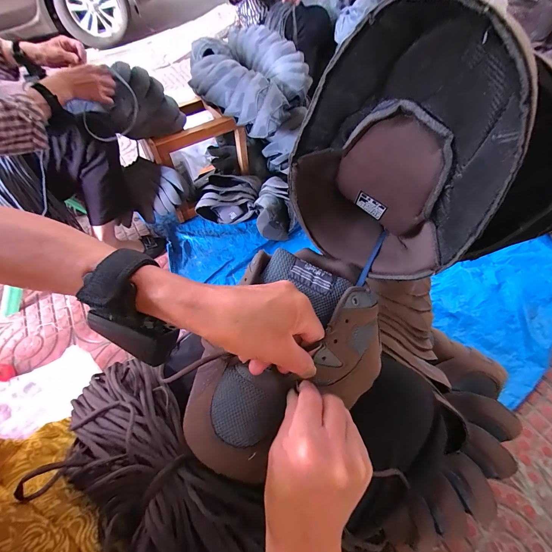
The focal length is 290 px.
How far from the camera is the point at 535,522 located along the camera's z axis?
56.3cm

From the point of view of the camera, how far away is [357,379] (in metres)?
0.267

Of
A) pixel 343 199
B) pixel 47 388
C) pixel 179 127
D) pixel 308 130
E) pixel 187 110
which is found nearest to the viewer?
pixel 308 130

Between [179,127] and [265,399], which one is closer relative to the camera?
[265,399]

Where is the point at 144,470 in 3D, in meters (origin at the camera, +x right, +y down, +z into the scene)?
(-0.122, 0.181, 0.266)

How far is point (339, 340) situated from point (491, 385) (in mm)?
396

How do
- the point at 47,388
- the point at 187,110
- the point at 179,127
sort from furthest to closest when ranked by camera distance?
the point at 187,110 → the point at 179,127 → the point at 47,388

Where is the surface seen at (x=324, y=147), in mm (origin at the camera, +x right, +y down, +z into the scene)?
(42, -113, 251)

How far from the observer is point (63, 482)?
0.910 ft

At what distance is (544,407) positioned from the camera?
0.665 m

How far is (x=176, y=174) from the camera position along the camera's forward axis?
88.7 centimetres

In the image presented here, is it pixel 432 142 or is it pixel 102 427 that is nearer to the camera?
pixel 432 142

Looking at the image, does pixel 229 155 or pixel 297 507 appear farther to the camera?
pixel 229 155

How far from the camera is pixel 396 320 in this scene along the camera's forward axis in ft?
1.381

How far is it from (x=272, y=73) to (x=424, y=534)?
1.120 metres

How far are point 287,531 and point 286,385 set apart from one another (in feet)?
0.308

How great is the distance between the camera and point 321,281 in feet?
0.881

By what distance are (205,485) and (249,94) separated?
36.03 inches

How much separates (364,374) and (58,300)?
39.52 inches

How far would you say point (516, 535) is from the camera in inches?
21.70

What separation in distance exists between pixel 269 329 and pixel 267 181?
886 millimetres

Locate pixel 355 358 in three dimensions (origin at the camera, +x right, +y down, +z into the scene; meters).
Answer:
(0.071, 0.074, 0.255)

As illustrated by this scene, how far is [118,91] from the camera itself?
705mm
